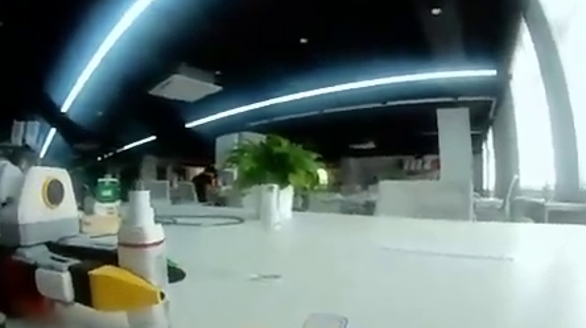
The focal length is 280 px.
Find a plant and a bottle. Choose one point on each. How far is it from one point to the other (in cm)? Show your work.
Plant: pixel (279, 161), depth: about 94.9 cm
Bottle: pixel (141, 243), depth: about 16.2 cm
Difference across the image: about 18.3 cm
Depth difference = 94.9 - 16.2 = 78.7 cm
Straight-line distance = sqrt(difference across the image^2 + depth difference^2) = sqrt(18.3^2 + 78.7^2) = 80.8 cm
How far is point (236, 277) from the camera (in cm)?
35.7
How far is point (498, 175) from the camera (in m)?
3.70
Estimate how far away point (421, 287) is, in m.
0.29
